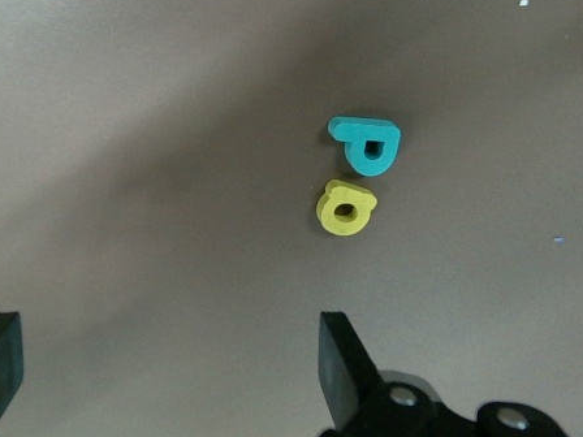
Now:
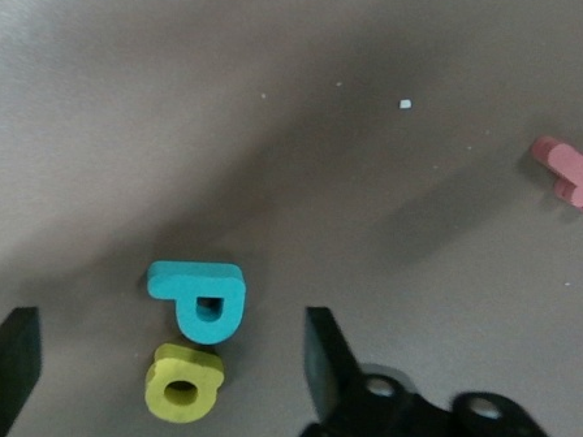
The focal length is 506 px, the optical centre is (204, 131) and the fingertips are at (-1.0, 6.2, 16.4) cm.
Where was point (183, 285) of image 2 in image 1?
[356, 132]
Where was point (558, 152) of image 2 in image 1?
out of view
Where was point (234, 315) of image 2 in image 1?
[390, 155]
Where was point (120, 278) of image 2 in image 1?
[308, 129]
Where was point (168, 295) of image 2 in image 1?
[346, 139]
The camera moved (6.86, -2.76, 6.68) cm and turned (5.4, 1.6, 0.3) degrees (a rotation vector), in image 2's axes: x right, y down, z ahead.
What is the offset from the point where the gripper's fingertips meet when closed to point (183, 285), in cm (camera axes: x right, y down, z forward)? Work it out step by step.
In image 1: (356, 132)
Lens distortion: small
With the camera's turn undone = (356, 132) rotated by (-5.4, -1.6, -0.3) degrees = (341, 179)
Parallax in x = 341 - 183 = 158 px
Pixels from centre = 341 - 204 = 137 px
Depth = (focal length * move right - pixels from centre * move ahead) / parallax = (506 * 6.86 - 137 * 6.68) / 158 = (3471.16 - 915.16) / 158 = 2556 / 158 = 16.2 cm
Right of the camera = (x - centre x) * depth / focal length = (183 - 204) * 16.2 / 506 = -0.7 cm
Down from the camera = (y - centre y) * depth / focal length = (285 - 131) * 16.2 / 506 = 4.9 cm
Offset = (right, down, depth) - fingertips = (-0.7, 4.9, 16.2) - (-1.0, 6.2, 16.4) = (0.3, -1.3, -0.2) cm
Between the fingers? maybe
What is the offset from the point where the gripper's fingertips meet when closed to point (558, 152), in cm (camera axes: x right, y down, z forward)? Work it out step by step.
In image 1: out of view, so can't triangulate
Depth by eye ≈ 15.9 cm
Right of the camera ≈ 11.3 cm
Down from the camera ≈ 0.7 cm
Offset = (right, down, depth) - fingertips = (11.3, 0.7, 15.9) - (-1.0, 6.2, 16.4) = (12.3, -5.5, -0.5) cm
Between the fingers? no
